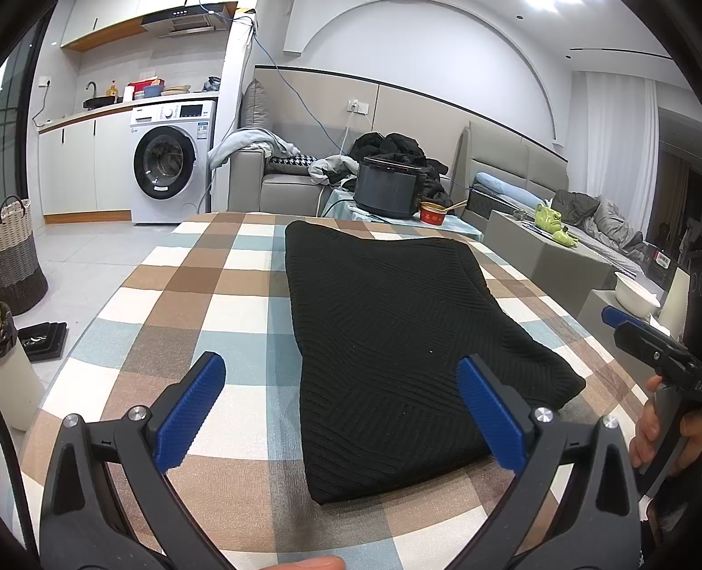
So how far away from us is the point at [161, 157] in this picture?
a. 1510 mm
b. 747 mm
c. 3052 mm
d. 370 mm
a
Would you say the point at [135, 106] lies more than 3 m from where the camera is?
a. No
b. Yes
a
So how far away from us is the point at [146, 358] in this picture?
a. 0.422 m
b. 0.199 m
b
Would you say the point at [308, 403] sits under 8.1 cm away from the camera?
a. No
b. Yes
a
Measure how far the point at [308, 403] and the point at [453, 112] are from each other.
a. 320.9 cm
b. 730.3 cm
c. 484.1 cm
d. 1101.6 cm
a
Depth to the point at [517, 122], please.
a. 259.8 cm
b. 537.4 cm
a
